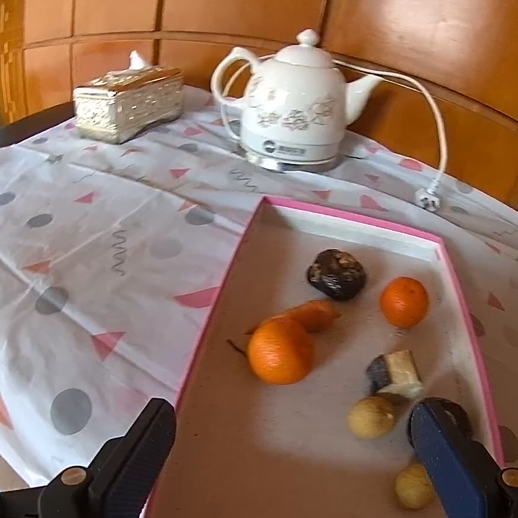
Is the list [the white kettle, the orange fruit at (404, 300)] already sorted by image x from largest to smallest, with x growing rightward?

no

If this photo were rotated 180 degrees, which would then sit nearer the top edge, the white kettle or the orange fruit at (404, 300)?

the orange fruit

After the wrist spins the camera 180 degrees about its viewing axis, where does the orange fruit at (404, 300) appear, right or left?

left

If a photographer sorted just the white kettle and the orange fruit at (404, 300) into near and far layers, would the white kettle go in the foreground or the background?

the background

